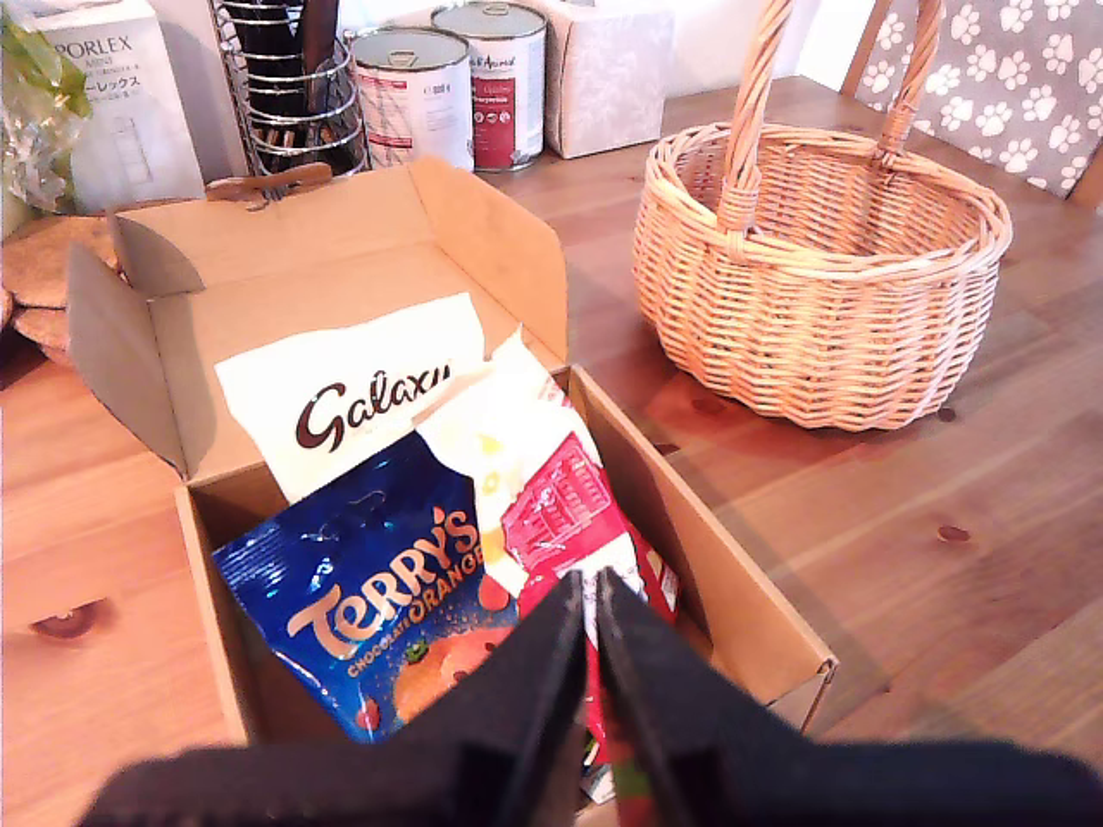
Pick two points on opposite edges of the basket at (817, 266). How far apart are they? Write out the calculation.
True size: about 20.2 cm
Edge pixels: (640, 215), (1007, 215)
Apparent size = 1007 - 640 = 367 px
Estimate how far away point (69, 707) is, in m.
0.33
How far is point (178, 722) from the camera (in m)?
0.32
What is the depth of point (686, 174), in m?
0.52
